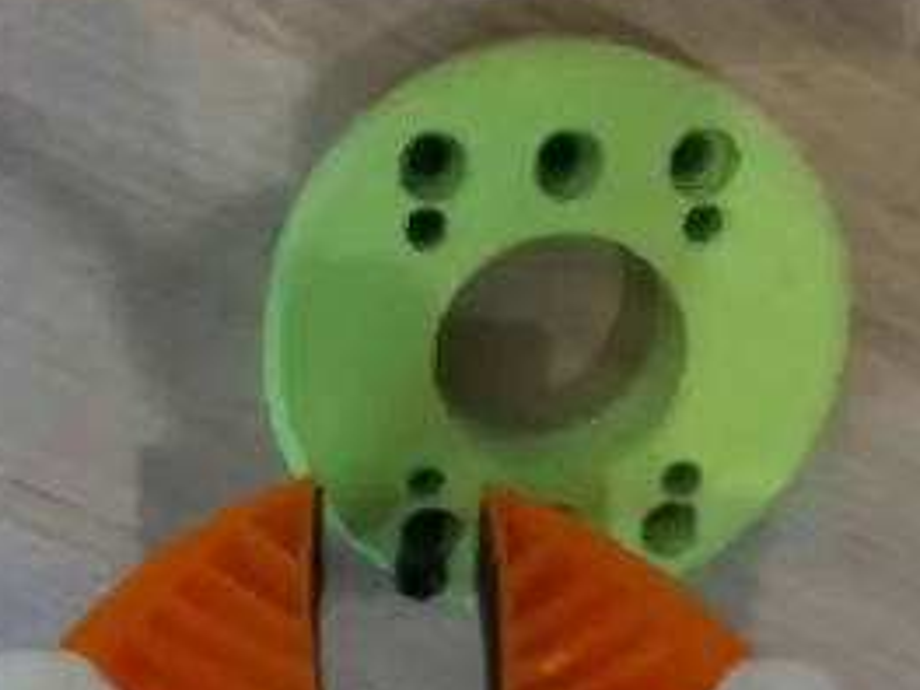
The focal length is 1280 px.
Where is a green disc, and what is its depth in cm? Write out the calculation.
Location: (557, 138)
Edge pixels: (267, 332), (846, 285)
Apparent size = √((846 - 267)² + (332 - 285)²) = 581 px
Physical size ≈ 8.6 cm
Depth = focal length · physical size / apparent size = 1280 · 8.6 / 581 = 18.9 cm
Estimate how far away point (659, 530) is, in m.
0.211
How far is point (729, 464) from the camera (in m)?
0.202
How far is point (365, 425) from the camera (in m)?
0.206
